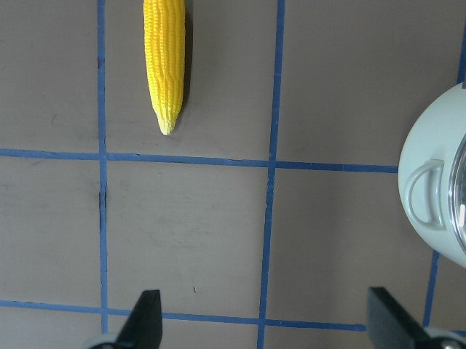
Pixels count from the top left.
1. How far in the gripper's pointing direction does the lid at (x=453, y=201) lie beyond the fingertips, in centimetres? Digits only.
17.4
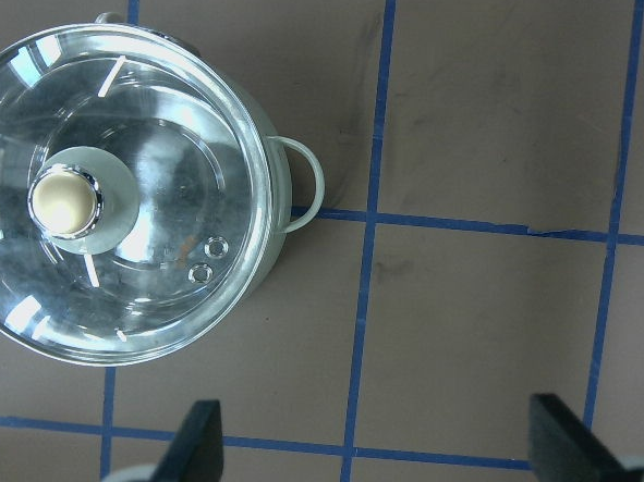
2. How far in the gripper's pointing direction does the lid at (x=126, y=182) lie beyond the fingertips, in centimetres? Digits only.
16.9
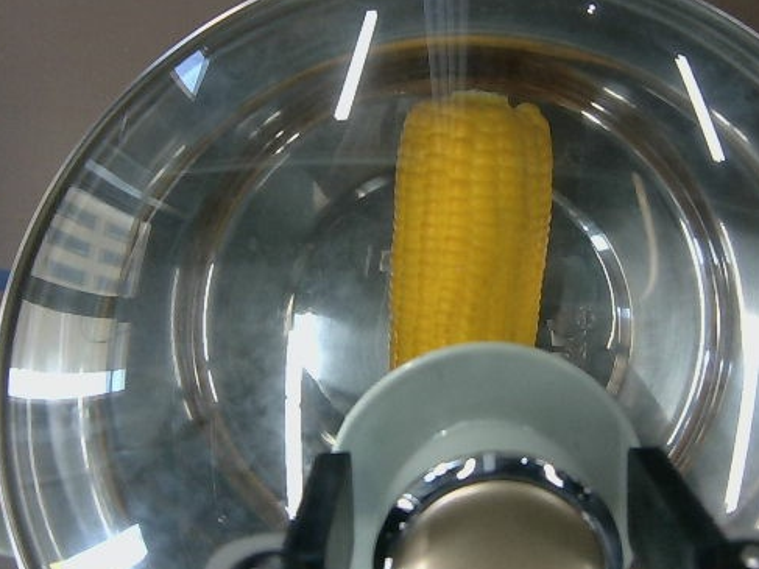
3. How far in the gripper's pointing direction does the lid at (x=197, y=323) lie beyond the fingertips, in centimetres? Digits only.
9.3
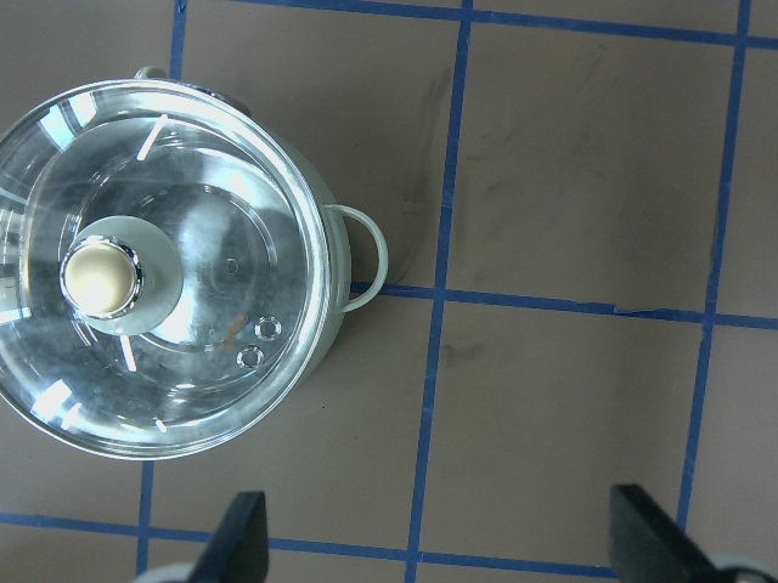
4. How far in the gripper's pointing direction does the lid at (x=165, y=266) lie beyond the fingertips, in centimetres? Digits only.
16.7
